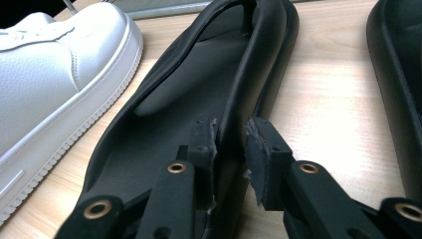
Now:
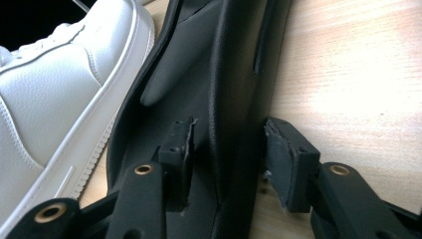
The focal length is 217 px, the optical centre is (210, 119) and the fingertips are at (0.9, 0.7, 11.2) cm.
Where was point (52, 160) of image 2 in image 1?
[1, 160]
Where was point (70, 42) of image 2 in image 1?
[55, 40]
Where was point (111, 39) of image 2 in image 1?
[100, 48]
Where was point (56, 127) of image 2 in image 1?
[16, 125]
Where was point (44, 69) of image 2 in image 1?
[20, 61]
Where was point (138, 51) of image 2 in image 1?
[123, 65]
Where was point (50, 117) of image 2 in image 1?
[13, 112]
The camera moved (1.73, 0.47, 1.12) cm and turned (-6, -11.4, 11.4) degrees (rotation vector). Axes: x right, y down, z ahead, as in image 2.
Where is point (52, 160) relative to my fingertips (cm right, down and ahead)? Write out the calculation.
Match in image 1: (1, 160)
Lens distortion: small
Corrected for the turn = (1, 160) rotated by (6, 11.4, -11.4) degrees = (82, 163)
Shift in x = 82 - 52 = 30 px
Pixels from centre = 82 - 210 = -128 px
Depth = (focal length * move right - pixels from centre * move ahead) / shift = (217 * 1.73 - (-128) * 1.12) / 30 = (375.41 - (-143.36)) / 30 = 518.77 / 30 = 17.3 cm
Right of the camera ~ -12.8 cm
Down from the camera ~ 3.4 cm
Offset = (right, down, depth) - fingertips = (-12.8, 3.4, 17.3) - (0.9, 0.7, 11.2) = (-13.7, 2.7, 6.1) cm
Between the fingers? no
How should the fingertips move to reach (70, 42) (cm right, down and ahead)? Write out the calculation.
Match in image 1: (55, 40)
Lens distortion: small
Corrected for the turn = (55, 40) rotated by (6, 11.4, -11.4) degrees = (96, 50)
Shift in x = 96 - 70 = 26 px
Pixels from centre = 96 - 210 = -114 px
Depth = (focal length * move right - pixels from centre * move ahead) / shift = (217 * 1.73 - (-114) * 1.12) / 26 = (375.41 - (-127.68)) / 26 = 503.09 / 26 = 19.3 cm
Right of the camera ~ -12.6 cm
Down from the camera ~ -6.9 cm
Offset = (right, down, depth) - fingertips = (-12.6, -6.9, 19.3) - (0.9, 0.7, 11.2) = (-13.5, -7.6, 8.1) cm
Between the fingers? no
